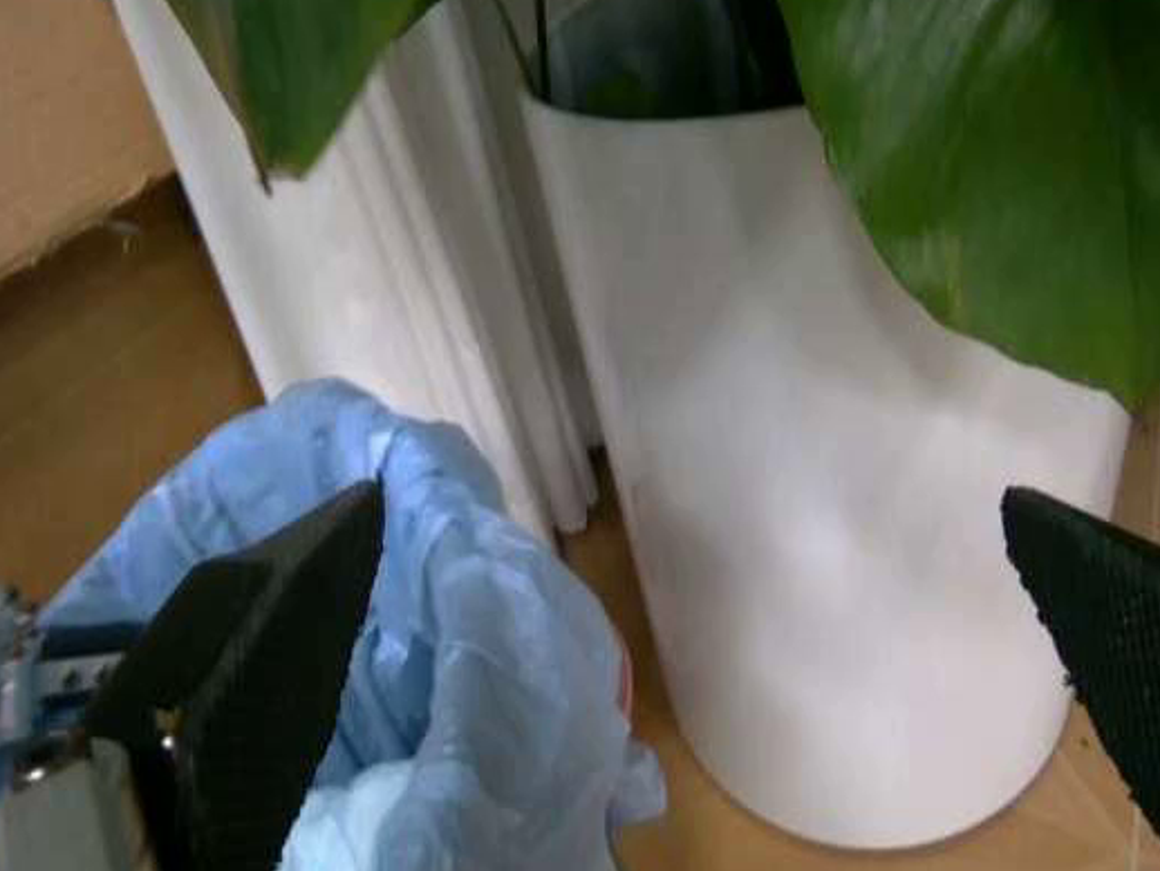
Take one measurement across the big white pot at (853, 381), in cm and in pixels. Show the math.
Physical size ≈ 45.2 cm
Edge pixels: (786, 110), (964, 827)
Size in the image = sqrt((964 - 786)^2 + (827 - 110)^2) = 739 px
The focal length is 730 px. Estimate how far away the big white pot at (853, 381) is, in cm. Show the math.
Distance from the camera = focal length * physical size / size in the image = 730 * 45.2 / 739 = 44.6 cm
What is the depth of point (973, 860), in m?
0.558
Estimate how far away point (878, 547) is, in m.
0.435
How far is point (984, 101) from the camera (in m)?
0.238
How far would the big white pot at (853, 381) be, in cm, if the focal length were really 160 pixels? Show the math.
Distance from the camera = focal length * physical size / size in the image = 160 * 45.2 / 739 = 9.8 cm
